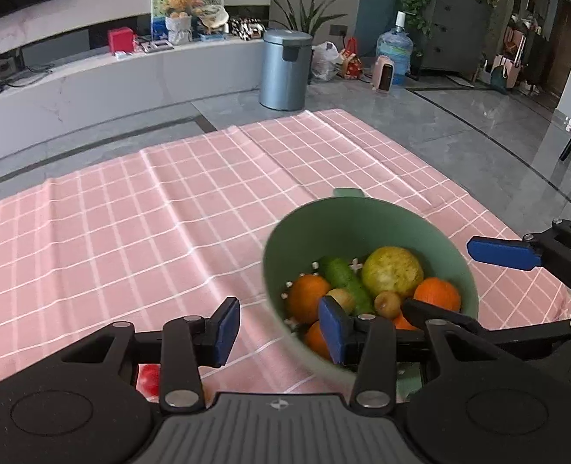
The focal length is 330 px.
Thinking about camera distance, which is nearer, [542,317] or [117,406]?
[117,406]

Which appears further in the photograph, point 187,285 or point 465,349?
point 187,285

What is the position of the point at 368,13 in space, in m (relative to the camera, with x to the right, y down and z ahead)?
(0.650, -1.682, 2.046)

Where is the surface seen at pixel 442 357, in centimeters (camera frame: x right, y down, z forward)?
(4.1, 3.3, 7.3)

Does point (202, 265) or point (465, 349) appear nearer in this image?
point (465, 349)

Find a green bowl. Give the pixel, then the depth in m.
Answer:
(347, 227), 0.348 m

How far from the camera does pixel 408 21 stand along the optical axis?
2.074 metres

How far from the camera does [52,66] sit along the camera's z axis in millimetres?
1235

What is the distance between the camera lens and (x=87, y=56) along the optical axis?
1.331m

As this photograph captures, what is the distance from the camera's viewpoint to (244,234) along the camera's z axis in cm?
39.5

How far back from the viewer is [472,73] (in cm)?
272.9

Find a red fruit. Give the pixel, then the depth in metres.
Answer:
(148, 378), 0.237 metres

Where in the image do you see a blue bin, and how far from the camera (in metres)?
[285,68], 1.437 metres

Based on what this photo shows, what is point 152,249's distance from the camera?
36.0cm

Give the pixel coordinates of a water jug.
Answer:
(393, 49)

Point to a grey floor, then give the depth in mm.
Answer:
[473,118], 1967 mm

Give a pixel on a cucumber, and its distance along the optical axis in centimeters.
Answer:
(342, 278), 31.4 centimeters

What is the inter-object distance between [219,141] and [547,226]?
1528 mm

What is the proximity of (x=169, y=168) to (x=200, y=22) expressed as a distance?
148.4 cm

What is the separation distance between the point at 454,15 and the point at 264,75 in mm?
1960

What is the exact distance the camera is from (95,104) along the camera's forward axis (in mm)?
1307

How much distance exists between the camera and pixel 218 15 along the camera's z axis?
1494mm

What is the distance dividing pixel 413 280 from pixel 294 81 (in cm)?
144.6
